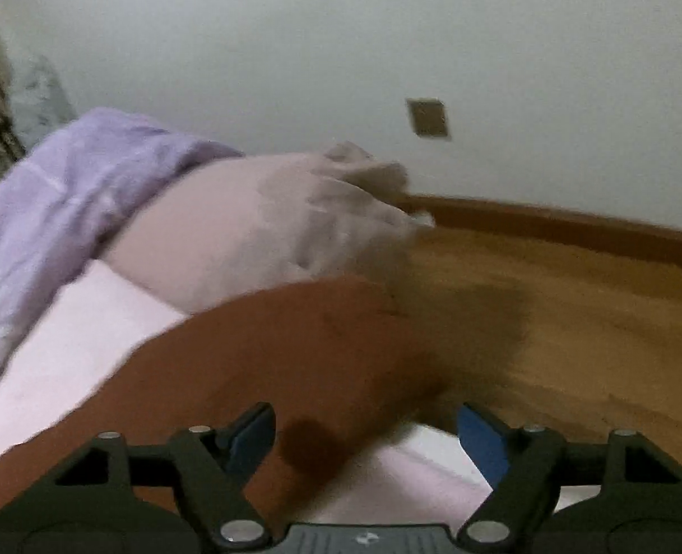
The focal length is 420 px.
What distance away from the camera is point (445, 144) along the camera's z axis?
0.831 meters

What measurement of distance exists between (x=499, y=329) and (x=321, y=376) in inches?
24.93

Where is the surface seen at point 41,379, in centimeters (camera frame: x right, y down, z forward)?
(-24.7, 7.6, 27.1)

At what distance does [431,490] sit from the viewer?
5.23 inches

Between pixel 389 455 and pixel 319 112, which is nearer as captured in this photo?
pixel 389 455

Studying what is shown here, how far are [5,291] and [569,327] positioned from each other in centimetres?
83.2

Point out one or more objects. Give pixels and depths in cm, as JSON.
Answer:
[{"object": "floor", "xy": [644, 340], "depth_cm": 58.7}]

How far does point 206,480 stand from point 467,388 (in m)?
0.655

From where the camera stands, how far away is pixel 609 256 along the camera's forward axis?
29.31 inches

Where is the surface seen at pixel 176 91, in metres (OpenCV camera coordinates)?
(-0.523, -0.593, 1.169)

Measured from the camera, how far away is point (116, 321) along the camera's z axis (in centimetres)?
28.5

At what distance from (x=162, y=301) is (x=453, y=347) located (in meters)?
0.563

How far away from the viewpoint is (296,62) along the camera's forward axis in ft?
2.878

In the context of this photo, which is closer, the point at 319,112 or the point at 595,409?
the point at 595,409

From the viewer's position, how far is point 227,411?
0.163m

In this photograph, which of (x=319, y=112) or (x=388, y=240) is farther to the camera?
(x=319, y=112)

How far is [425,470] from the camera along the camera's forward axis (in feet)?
0.459

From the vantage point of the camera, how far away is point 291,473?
0.142m
